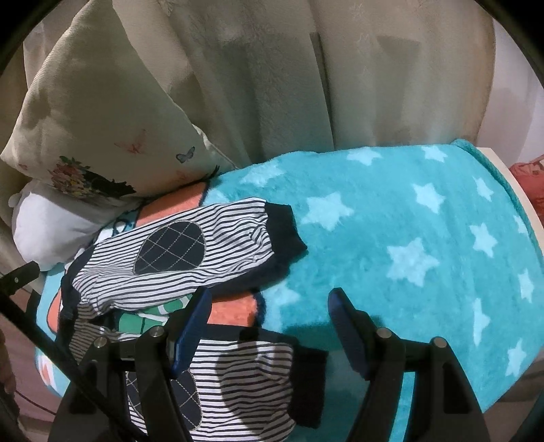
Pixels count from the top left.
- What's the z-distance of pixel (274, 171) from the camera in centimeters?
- About 28.3cm.
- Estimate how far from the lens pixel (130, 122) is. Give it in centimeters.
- About 16.2cm.
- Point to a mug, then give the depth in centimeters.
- I don't see any mug in this image.
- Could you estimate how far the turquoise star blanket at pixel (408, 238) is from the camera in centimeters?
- About 19.7cm.
